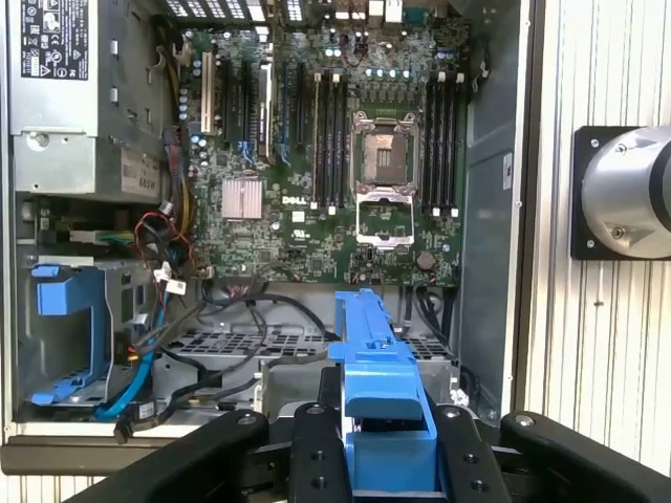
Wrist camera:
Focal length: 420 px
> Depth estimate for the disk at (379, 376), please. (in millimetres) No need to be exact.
110
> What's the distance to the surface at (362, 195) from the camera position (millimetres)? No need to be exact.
463
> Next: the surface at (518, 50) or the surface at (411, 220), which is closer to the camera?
surface at (518, 50)
